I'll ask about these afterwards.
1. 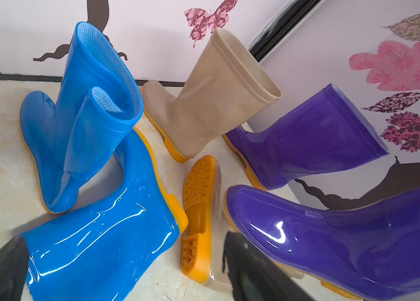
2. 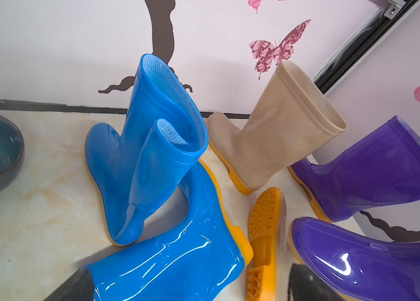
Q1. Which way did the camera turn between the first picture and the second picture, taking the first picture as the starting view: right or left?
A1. left

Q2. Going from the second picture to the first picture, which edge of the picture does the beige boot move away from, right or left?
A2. right

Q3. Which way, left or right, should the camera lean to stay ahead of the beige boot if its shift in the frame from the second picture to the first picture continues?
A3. left

